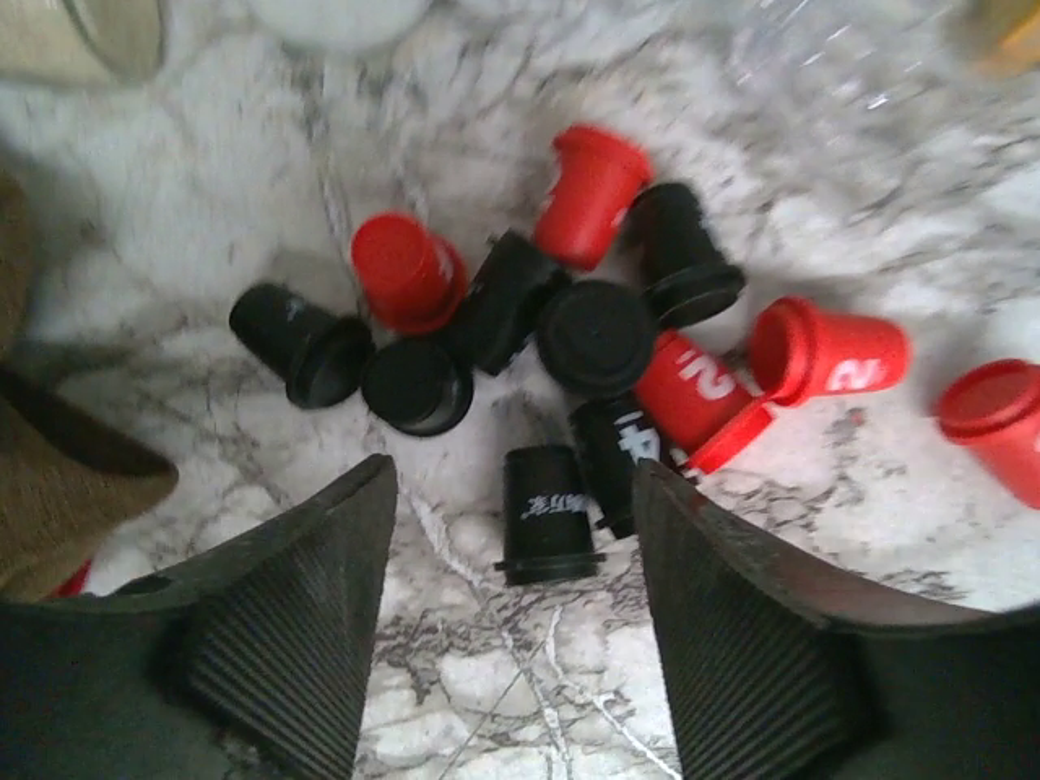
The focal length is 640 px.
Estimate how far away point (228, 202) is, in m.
0.24
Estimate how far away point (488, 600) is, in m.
0.22
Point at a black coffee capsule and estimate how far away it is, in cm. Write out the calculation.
Pixel: (546, 502)
Edges: (537, 446), (552, 580)
Size in pixels = √((552 - 537)² + (580 - 446)²) = 135 px
Physical size ≈ 4.2 cm
Distance from the camera = focal length · physical size / size in pixels = 640 · 4.2 / 135 = 19.9 cm
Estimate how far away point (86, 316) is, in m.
0.24
